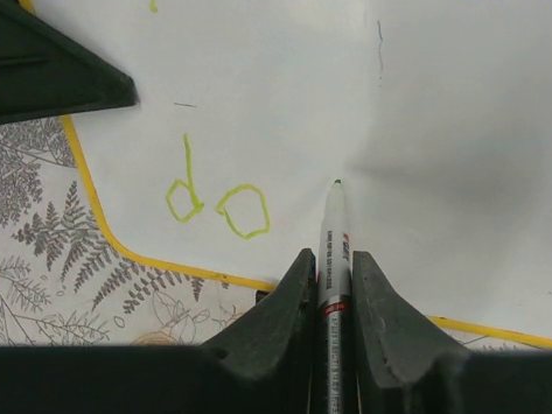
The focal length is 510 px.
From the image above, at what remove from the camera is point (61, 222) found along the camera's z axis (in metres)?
0.353

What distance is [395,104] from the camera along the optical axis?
0.649ft

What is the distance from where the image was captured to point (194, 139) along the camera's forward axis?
24.0 cm

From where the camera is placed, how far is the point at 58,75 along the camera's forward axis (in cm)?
22.3

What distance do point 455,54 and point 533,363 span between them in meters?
0.169

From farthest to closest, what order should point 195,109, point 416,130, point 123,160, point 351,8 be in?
point 123,160 > point 195,109 > point 416,130 > point 351,8

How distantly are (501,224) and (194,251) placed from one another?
6.31 inches

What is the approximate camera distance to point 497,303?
9.50 inches

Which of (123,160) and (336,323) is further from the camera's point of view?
(123,160)

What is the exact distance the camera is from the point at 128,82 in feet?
0.754

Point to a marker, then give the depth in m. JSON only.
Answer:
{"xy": [335, 248], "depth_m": 0.149}

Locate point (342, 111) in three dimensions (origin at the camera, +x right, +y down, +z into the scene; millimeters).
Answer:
(28, -40, 207)

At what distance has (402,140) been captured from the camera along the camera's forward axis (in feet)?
0.679

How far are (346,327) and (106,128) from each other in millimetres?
186

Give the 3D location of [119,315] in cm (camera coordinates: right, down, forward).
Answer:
(-9.4, 6.6, 32.1)

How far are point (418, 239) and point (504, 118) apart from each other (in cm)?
7.3

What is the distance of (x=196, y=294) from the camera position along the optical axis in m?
0.314

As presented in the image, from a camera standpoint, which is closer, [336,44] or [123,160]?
[336,44]
